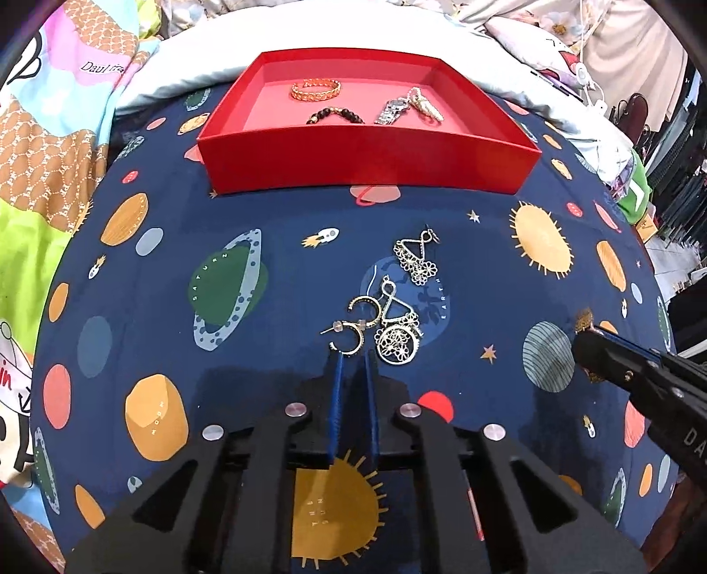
Prompt: Given point (x=522, y=330) and point (x=417, y=103), return the one closer to the camera.
Response: point (x=522, y=330)

Prompt: If you stretched a string from the red tray @ (x=367, y=163) straight to point (x=441, y=219), how long would it be, in centimetres? Number only.
Response: 6.1

Prompt: Give me the range from the camera to the red tray @ (x=367, y=163). (Unit: centimetres) Number only.
Response: 16.2

Prompt: Estimate the distance from the camera to point (x=441, y=219). (Unit: centimetres) Number only.
Response: 17.3

Prompt: Is point (x=127, y=342) less than 8 cm out from the lens?
Response: No

Prompt: Estimate depth: point (x=334, y=56). (Unit: centimetres) Number only.
Response: 25.4

Prompt: What's the extra depth of point (x=519, y=214) beyond point (x=226, y=354), in centimetres? Number only.
Response: 6.1

